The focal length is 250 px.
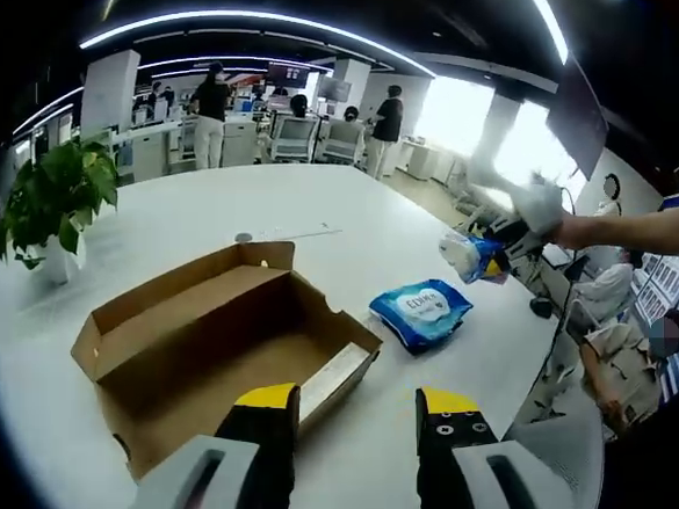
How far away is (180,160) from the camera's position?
2.276 m

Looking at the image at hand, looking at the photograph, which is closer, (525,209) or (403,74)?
(525,209)

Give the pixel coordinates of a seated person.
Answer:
[626, 344]

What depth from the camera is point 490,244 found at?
1.112ft

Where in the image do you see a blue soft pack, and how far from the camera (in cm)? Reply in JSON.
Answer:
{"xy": [421, 312], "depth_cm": 37.3}

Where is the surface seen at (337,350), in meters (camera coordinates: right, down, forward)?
(-0.004, 0.126, 0.304)

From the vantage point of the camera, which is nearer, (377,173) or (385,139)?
(385,139)

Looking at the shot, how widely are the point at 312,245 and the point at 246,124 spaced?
104.13 inches

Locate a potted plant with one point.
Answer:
[57, 200]

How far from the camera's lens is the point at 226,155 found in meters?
2.509

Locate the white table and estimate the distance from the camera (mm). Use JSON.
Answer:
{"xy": [325, 211], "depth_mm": 701}

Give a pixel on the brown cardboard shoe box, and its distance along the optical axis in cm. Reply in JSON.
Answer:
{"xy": [214, 344], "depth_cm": 25.9}

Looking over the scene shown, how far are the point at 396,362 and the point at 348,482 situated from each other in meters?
0.194

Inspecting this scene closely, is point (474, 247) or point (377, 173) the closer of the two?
point (474, 247)

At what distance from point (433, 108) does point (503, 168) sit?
191.6 cm

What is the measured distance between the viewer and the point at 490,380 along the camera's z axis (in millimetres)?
317

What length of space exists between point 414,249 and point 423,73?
5264 mm

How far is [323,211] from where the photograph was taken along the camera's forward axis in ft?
2.286

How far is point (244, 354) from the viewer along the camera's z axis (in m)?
0.292

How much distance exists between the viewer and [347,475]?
186 mm

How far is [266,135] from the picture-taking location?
2739mm

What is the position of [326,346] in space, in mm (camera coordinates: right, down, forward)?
(-19, 124, 316)
